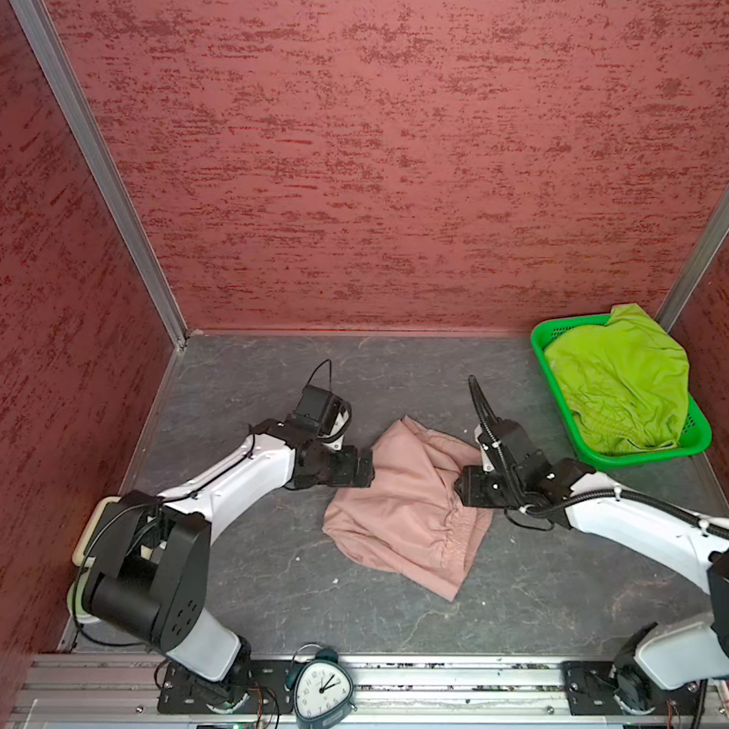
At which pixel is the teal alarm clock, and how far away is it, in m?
(322, 688), 0.717 m
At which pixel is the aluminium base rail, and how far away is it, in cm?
(95, 688), 76.8 cm
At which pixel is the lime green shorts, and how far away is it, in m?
(623, 382), 1.089 m
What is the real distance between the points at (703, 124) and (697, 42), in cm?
14.6
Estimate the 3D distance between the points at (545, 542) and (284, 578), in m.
0.47
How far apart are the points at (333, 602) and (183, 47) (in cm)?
92.7
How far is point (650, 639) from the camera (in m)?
0.64
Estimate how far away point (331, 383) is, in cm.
113.8
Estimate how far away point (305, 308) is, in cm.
120.7
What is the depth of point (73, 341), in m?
0.87
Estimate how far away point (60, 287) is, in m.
0.83
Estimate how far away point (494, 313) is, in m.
1.22
